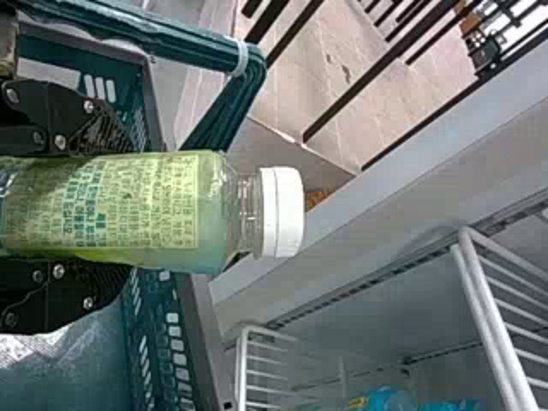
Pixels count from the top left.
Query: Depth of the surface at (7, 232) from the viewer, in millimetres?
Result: 151 mm.
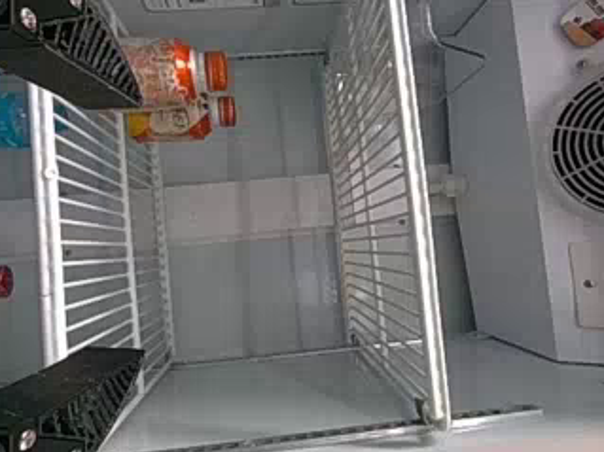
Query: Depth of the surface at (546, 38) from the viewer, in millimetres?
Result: 480 mm.
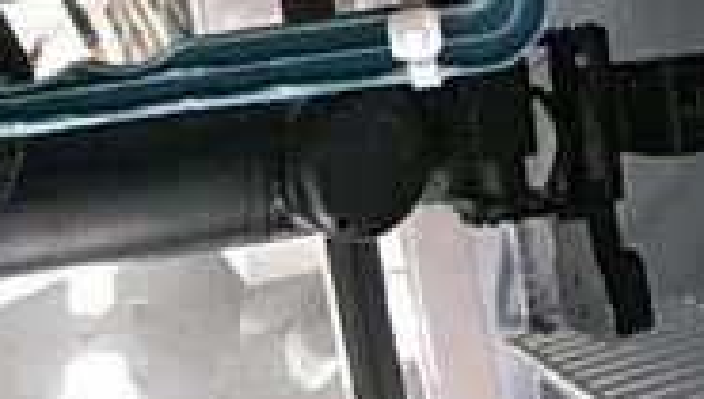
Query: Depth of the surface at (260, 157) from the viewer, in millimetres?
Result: 360 mm.
